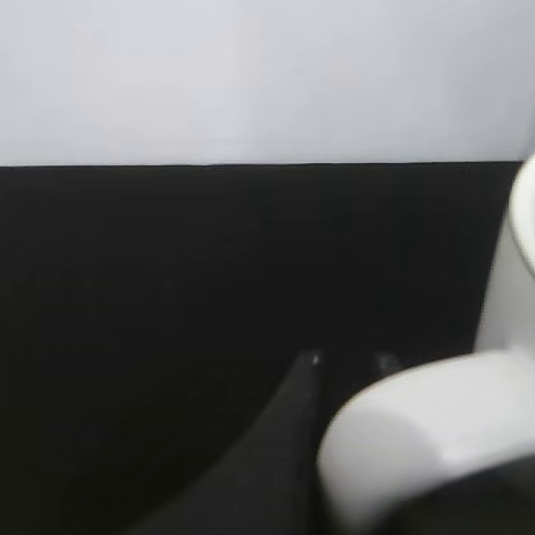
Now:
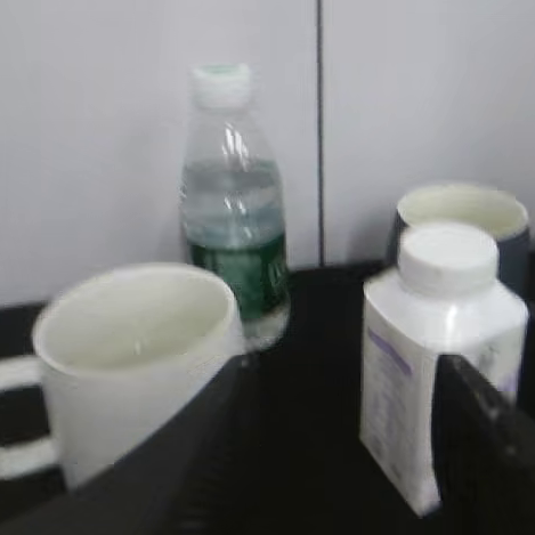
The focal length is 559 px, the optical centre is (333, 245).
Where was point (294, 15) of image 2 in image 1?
out of view
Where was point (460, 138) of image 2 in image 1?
out of view
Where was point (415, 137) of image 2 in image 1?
out of view
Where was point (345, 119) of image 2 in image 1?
out of view
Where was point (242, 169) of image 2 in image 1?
out of view
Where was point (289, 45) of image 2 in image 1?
out of view
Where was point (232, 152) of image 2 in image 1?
out of view
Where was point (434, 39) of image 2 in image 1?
out of view
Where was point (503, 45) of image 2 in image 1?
out of view
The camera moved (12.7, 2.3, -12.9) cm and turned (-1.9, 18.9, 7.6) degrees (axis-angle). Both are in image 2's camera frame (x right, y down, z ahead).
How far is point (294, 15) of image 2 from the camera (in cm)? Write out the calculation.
Match in image 1: out of view, so can't triangulate
Depth ≈ 42.9 cm
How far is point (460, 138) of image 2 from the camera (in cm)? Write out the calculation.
Match in image 1: out of view, so can't triangulate
Depth ≈ 53.6 cm
